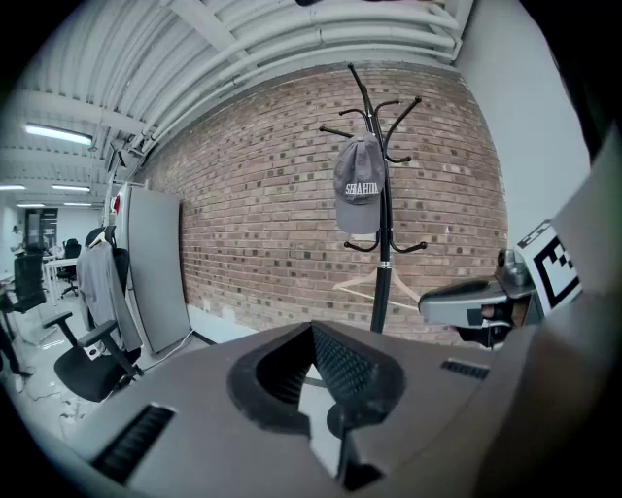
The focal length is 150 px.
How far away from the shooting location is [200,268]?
1.36 m

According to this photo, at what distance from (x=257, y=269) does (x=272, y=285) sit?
173 millimetres

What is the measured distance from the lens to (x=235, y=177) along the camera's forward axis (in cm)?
108.8

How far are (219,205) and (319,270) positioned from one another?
42.28 inches

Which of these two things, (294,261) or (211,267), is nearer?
(294,261)

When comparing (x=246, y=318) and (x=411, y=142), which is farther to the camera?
(x=246, y=318)

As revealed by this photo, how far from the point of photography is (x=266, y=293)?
1047 millimetres

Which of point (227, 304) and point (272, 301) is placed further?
point (227, 304)

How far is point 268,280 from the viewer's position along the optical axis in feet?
3.38

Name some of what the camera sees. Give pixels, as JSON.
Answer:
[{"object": "black coat stand", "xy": [381, 263]}, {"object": "grey cap", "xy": [360, 186]}, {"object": "bare wooden hanger", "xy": [373, 285]}]

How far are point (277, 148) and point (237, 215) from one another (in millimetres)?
603

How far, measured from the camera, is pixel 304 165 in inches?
34.31

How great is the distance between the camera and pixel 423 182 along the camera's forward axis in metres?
0.65

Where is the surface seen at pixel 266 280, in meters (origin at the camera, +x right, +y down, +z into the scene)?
(-0.329, 0.237, 1.038)

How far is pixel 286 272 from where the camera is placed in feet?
3.19

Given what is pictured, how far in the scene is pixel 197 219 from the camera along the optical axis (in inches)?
52.12

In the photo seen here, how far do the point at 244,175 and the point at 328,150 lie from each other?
2.248 feet

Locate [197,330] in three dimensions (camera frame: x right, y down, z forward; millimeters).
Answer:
(-1452, 1047, 1450)
